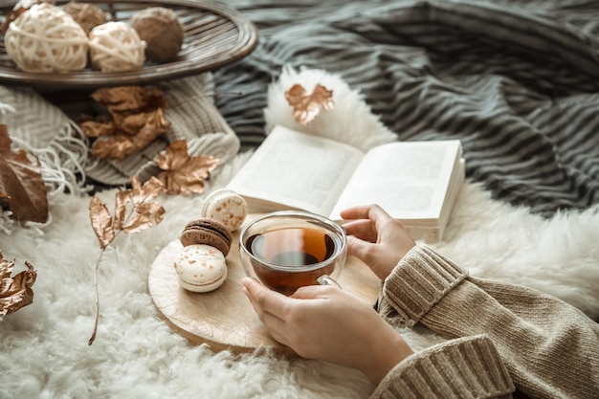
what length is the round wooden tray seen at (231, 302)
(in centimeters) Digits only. 20.2
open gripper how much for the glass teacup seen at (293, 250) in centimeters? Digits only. 9.9
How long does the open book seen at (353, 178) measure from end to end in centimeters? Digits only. 24.9
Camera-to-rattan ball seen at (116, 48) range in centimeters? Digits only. 108.9
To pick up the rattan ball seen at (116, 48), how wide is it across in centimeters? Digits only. 6.9
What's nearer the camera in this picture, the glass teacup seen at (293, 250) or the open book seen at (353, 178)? glass teacup
